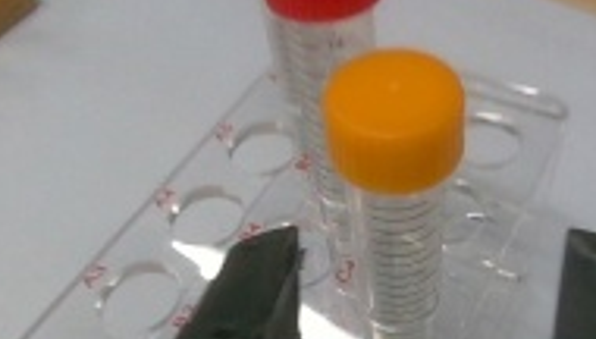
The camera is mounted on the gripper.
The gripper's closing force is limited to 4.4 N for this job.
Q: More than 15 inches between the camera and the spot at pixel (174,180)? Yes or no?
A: no
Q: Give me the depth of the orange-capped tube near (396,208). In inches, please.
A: around 4.1 inches
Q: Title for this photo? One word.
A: Labware
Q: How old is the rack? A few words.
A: Can't tell from the photo
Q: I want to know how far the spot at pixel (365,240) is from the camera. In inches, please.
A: around 4.5 inches
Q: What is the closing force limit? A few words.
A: 4.4 N
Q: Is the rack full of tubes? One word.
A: No
